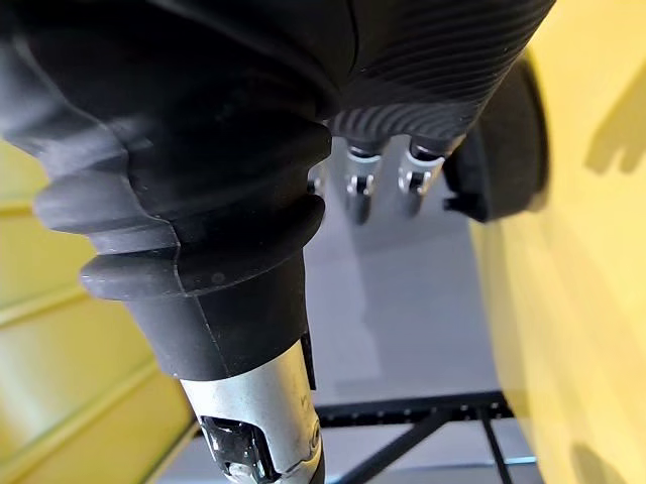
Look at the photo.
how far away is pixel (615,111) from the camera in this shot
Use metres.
Estimated at 0.131 metres.

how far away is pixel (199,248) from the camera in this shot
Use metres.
Estimated at 0.061 metres.

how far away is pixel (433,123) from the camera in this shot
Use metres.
Estimated at 0.096 metres.

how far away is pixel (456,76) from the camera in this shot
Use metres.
Estimated at 0.075 metres.

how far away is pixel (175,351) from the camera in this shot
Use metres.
Estimated at 0.079 metres.

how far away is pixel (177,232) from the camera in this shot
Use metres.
Estimated at 0.060 metres.

